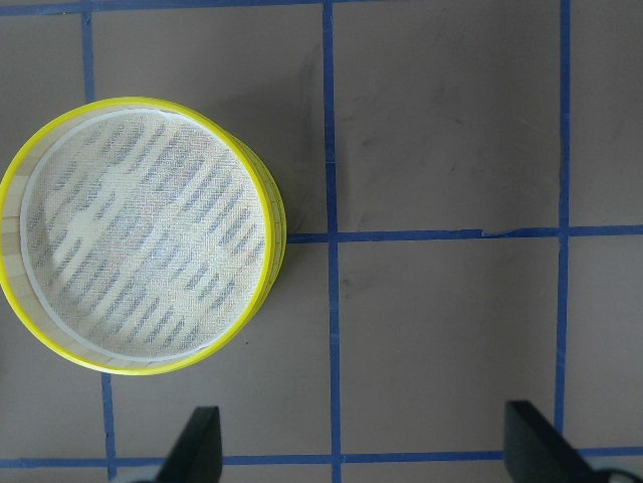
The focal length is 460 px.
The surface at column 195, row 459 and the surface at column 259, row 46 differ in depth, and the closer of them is the surface at column 195, row 459.
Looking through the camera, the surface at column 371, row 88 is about 46.6 cm away.
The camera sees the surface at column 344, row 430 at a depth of 49.6 cm.
